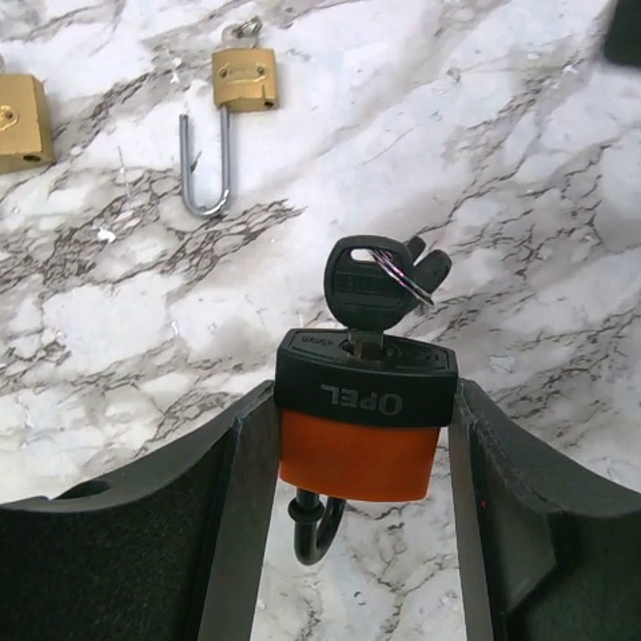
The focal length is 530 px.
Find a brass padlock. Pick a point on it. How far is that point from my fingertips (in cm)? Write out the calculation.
Where the fingertips would meet: at (365, 392), depth: about 14.9 cm
Brass padlock: at (245, 83), depth: about 24.5 cm
Forward = object depth - fingertip depth = 24.5 - 14.9 = 9.6 cm
Right of the fingertips: about -6.1 cm
Down from the fingertips: about -13.3 cm
Distance = sqrt(forward^2 + right^2 + down^2) = sqrt(9.6^2 + (-6.1)^2 + (-13.3)^2) = 17.5 cm
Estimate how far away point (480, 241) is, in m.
0.243
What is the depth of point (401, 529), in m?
0.220
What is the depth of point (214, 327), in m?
0.236
